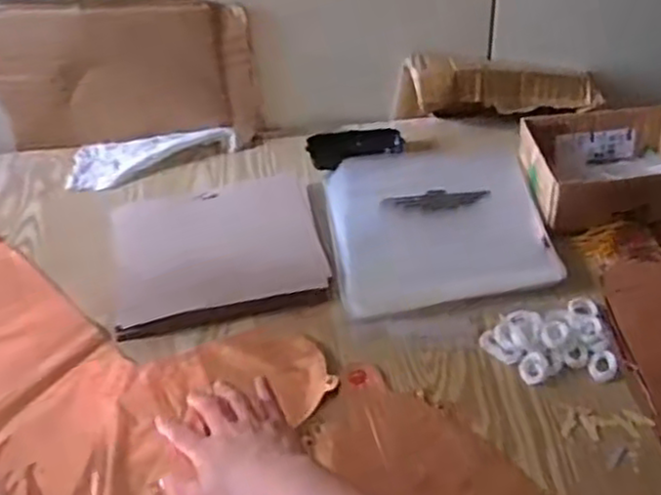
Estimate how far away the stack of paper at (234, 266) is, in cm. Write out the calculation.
Opposite edges: (113, 274), (316, 225)
Real span ~ 21.3 cm
Span in pixels = sqrt((316 - 113)**2 + (274 - 225)**2) = 209 px
Focal length ~ 710 px
Distance = focal length * real span / span in pixels = 710 * 21.3 / 209 = 72.4 cm
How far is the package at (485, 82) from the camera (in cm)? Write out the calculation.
Opposite edges: (396, 90), (599, 87)
Real span ~ 25.9 cm
Span in pixels = sqrt((599 - 396)**2 + (90 - 87)**2) = 203 px
Distance = focal length * real span / span in pixels = 710 * 25.9 / 203 = 90.6 cm
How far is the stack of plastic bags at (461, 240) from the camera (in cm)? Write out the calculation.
Opposite edges: (333, 251), (540, 213)
Real span ~ 23.1 cm
Span in pixels = sqrt((540 - 333)**2 + (251 - 213)**2) = 210 px
Distance = focal length * real span / span in pixels = 710 * 23.1 / 210 = 78.1 cm
